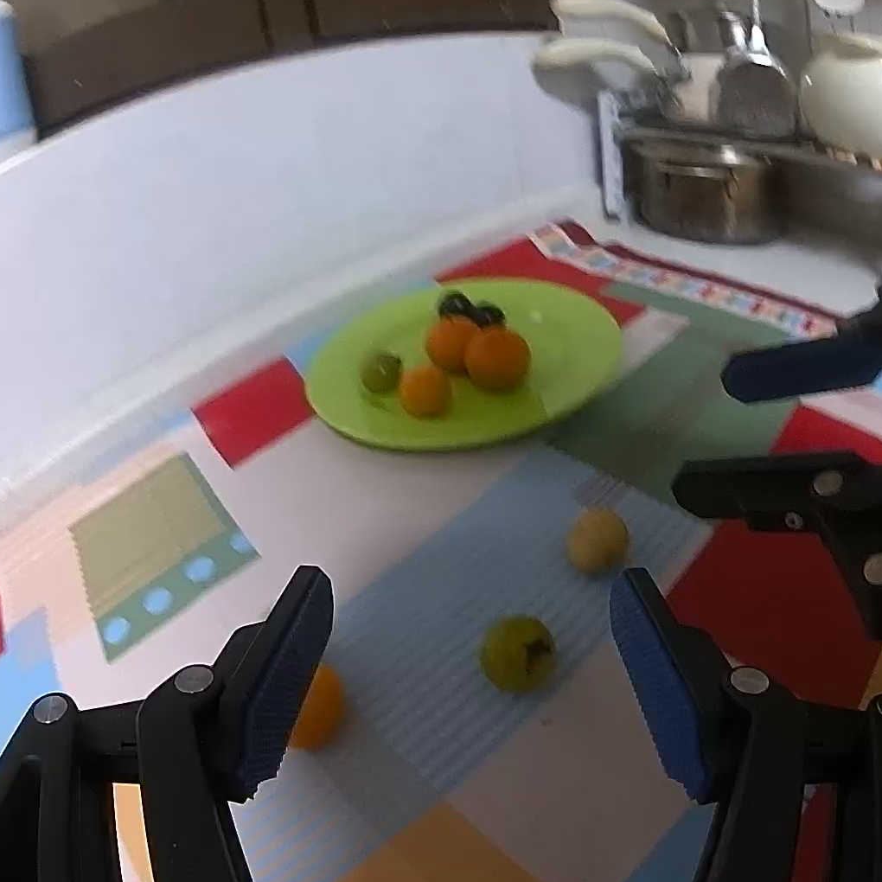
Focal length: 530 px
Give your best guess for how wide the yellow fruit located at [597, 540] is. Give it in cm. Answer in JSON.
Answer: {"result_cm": 2.7}
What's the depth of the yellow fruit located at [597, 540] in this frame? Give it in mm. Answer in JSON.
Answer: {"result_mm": 211}
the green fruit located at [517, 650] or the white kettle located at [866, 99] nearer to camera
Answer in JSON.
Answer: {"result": "green fruit"}
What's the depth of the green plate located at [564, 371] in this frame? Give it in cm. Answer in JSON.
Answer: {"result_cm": 33.1}
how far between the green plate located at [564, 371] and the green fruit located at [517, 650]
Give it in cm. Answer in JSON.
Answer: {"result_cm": 20.0}
